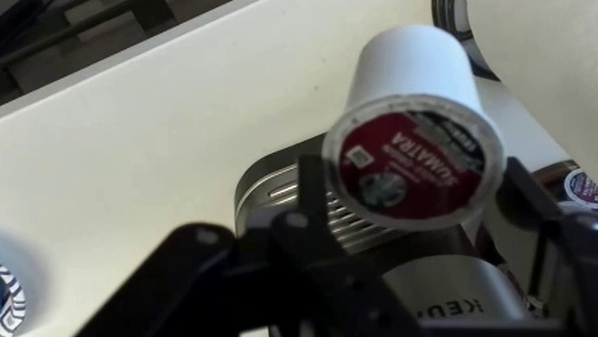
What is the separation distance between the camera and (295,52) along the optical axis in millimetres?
511

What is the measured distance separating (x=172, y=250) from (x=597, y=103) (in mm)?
254

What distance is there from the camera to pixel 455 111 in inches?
5.61

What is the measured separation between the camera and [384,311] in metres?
0.09

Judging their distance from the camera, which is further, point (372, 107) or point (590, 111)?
point (590, 111)

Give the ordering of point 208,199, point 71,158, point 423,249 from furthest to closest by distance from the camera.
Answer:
point 208,199 → point 71,158 → point 423,249

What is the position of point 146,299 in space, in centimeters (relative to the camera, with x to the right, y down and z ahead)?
(-2.6, 2.2, 10.0)

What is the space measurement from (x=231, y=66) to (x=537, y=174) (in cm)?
31.9

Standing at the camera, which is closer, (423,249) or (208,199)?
(423,249)

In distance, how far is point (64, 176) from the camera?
0.55 metres

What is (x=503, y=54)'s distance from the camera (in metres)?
0.41

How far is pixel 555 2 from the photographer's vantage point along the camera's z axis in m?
0.33

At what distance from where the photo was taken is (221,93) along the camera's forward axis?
1.716 ft

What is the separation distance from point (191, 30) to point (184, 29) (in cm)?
1.1

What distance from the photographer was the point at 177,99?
522 millimetres

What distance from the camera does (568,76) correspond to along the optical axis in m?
0.32

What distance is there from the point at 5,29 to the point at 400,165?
997 millimetres

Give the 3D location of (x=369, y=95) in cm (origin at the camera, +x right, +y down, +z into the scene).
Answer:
(1.8, -1.9, 14.9)

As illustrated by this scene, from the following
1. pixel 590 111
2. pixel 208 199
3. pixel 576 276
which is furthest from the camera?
pixel 208 199

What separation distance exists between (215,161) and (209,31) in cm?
12.8

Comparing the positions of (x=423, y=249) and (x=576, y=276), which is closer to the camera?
(x=576, y=276)

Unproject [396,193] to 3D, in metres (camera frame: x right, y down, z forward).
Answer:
(0.027, 0.007, 0.161)

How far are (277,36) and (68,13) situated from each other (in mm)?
467
